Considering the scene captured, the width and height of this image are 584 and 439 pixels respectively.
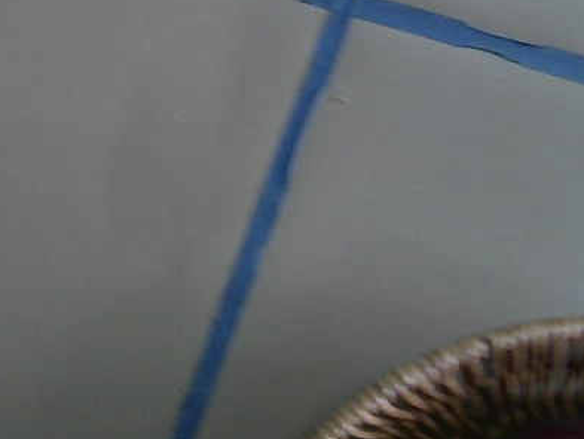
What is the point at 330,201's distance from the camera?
269 millimetres

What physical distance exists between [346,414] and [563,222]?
0.110 metres

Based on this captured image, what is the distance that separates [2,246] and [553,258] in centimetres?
21.7

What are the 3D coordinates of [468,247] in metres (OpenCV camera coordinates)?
(0.066, 0.010, 0.266)

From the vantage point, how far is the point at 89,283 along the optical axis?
0.276m

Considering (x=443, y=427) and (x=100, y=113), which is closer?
(x=443, y=427)

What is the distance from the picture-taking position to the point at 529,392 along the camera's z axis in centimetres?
23.5

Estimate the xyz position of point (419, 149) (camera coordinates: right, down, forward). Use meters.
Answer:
(0.049, -0.027, 0.266)

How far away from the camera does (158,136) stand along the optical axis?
0.895ft

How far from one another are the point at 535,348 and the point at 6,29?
0.234 meters

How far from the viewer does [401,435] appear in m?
0.238

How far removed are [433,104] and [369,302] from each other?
0.079 meters

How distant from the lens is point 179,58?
0.890ft

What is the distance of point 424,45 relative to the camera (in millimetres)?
265

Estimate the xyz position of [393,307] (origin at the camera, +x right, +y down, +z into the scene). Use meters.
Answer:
(0.038, 0.033, 0.268)

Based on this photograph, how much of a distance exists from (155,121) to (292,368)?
0.365ft

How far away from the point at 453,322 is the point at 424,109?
0.081 meters

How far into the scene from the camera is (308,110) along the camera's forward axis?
10.56 inches

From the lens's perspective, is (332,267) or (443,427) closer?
(443,427)

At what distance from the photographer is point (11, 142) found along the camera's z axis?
0.277 metres

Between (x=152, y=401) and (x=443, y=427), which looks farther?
(x=152, y=401)
